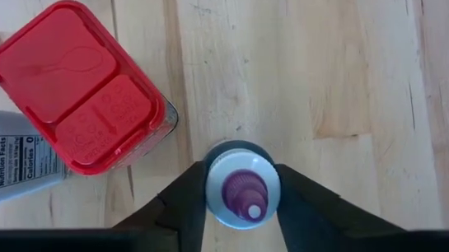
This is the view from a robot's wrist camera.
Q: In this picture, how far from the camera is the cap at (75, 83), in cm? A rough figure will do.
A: 10 centimeters
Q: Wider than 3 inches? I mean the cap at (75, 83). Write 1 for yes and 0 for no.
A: 0
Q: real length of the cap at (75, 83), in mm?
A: 65 millimeters
